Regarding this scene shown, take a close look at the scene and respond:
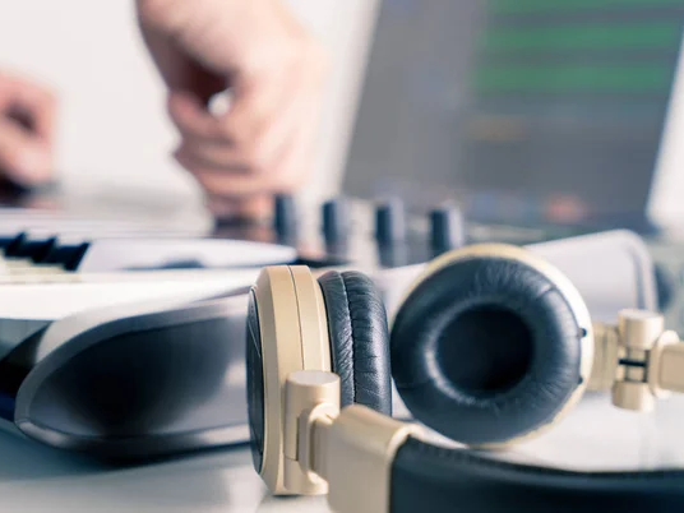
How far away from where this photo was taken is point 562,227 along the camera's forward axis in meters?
0.69

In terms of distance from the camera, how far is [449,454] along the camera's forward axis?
0.25 metres

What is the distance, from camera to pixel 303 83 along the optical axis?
0.91 m

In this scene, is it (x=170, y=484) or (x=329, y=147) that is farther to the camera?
(x=329, y=147)

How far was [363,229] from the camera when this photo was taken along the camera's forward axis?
739 mm

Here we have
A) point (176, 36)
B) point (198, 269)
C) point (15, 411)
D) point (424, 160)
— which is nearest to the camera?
point (15, 411)

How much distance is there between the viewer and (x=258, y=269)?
1.50 feet

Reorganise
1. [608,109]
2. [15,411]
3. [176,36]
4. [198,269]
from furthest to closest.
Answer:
[608,109], [176,36], [198,269], [15,411]

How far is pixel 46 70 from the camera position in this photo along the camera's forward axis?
174 cm

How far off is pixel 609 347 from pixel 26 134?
1.00 m

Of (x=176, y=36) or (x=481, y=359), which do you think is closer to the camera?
(x=481, y=359)

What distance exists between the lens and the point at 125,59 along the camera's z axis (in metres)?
1.78

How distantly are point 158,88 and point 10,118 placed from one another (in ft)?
1.89

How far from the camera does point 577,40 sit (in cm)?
156

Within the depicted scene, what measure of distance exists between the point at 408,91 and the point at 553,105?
1.22 feet

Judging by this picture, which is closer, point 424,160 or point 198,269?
point 198,269

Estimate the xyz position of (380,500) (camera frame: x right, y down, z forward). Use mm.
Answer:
(12, 78, 262)

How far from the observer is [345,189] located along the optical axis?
6.51ft

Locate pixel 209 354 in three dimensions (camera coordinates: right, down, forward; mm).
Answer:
(-63, 47, 393)

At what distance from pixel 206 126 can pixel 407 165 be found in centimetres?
104

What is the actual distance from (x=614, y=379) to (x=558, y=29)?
4.22 feet

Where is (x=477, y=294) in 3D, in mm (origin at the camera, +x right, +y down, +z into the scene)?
(64, 18, 391)

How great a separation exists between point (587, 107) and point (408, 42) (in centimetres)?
50
